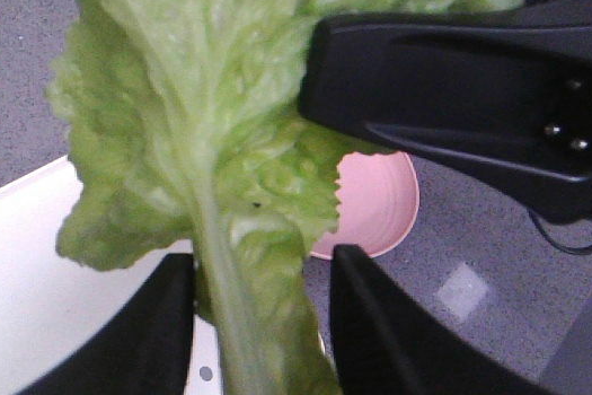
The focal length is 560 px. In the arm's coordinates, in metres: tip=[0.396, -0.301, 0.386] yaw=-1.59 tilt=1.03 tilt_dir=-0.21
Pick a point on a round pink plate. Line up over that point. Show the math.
Round pink plate: pixel (377, 194)
Where the gripper would land: (261, 286)
Error right in the picture ≈ 0.226 m
Error up in the picture ≈ 0.235 m
Picture right, in the arm's axes = (cos(yaw), sin(yaw)) = (cos(-1.59), sin(-1.59)) = (-0.019, -1.000)
Picture up, in the arm's axes = (-sin(yaw), cos(yaw)) = (1.000, -0.019)
Move = error right · picture right + error up · picture up = 0.226 · (-0.019, -1.000) + 0.235 · (1.000, -0.019) = (0.231, -0.230) m
Goal = tip + move = (0.396, -0.301) + (0.231, -0.230) = (0.627, -0.531) m
Length of the move = √(0.231² + (-0.230)²) = 0.326 m
Already lined up (within 0.02 m)? 0.326 ≥ 0.02, so no
